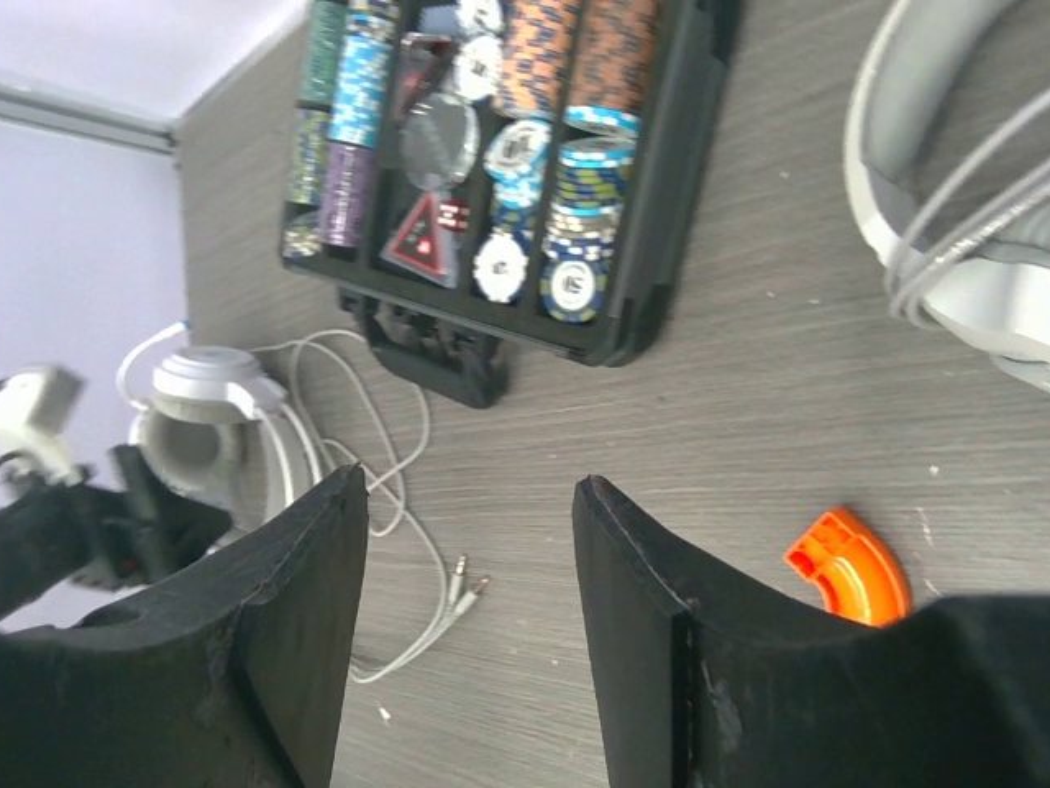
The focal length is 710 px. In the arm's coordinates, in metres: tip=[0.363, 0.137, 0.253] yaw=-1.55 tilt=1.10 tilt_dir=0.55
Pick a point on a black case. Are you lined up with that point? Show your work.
Black case: at (604, 343)
Where the gripper would land, going straight down: (843, 443)
Offset right in the picture ≈ -0.098 m
Offset up in the picture ≈ 0.048 m
Picture right, in the arm's axes = (cos(yaw), sin(yaw)) = (cos(-1.55), sin(-1.55)) = (0.021, -1.000)
Picture up, in the arm's axes = (-sin(yaw), cos(yaw)) = (1.000, 0.021)
Move = offset right × picture right + offset up × picture up = -0.098 × (0.021, -1.000) + 0.048 × (1.000, 0.021) = (0.046, 0.099) m
Target = tip + move = (0.363, 0.137) + (0.046, 0.099) = (0.409, 0.236) m
Length of the move = √(0.046² + 0.099²) = 0.109 m
Lined up (within 0.02 m)? 0.109 ≥ 0.02, so no
